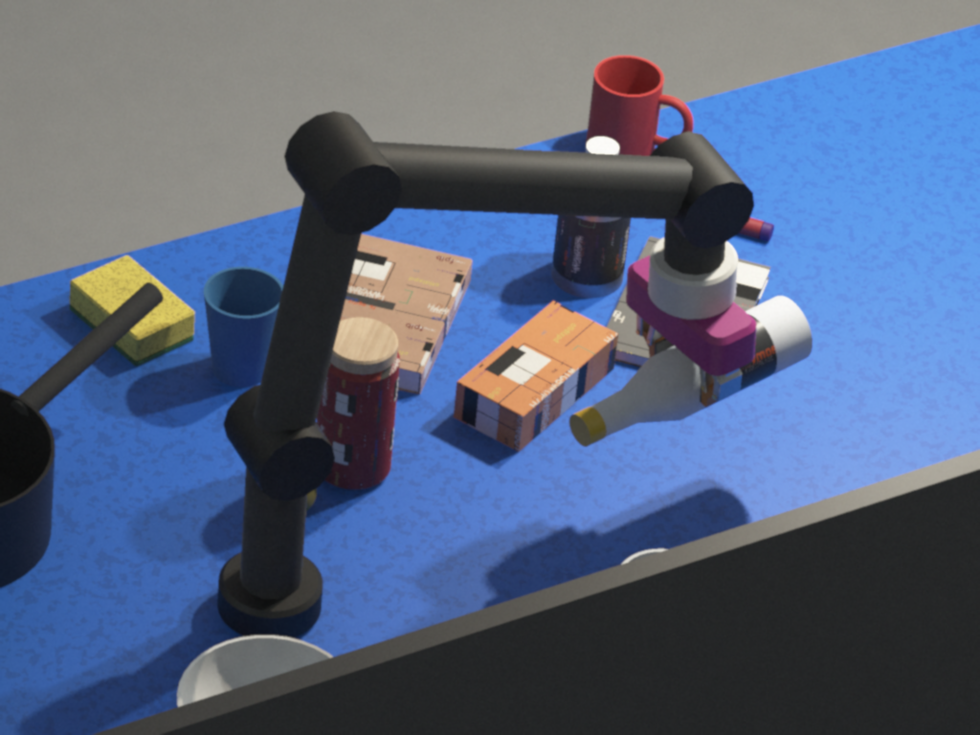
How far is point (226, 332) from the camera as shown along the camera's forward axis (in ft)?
11.562

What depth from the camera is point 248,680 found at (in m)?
3.266

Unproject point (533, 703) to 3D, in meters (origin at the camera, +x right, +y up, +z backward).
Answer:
(0.034, -0.260, -3.081)

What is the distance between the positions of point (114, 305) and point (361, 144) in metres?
0.595

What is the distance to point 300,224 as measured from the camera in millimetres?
3100

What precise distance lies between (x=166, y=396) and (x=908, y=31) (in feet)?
6.209

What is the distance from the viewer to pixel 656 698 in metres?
3.155

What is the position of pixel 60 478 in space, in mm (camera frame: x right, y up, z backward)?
(-373, -96, -3461)

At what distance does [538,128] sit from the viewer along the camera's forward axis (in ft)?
16.277

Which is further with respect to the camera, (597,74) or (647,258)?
(597,74)

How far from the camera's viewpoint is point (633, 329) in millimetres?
3657

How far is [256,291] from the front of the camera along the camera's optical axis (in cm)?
357.0

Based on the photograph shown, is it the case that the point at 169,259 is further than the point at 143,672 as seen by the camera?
Yes

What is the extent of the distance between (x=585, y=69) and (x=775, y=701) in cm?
194.4

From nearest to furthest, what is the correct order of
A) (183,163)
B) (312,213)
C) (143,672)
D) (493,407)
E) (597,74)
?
(312,213) → (143,672) → (493,407) → (597,74) → (183,163)

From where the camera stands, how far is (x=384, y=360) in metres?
3.389

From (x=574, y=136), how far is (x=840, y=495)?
847 millimetres
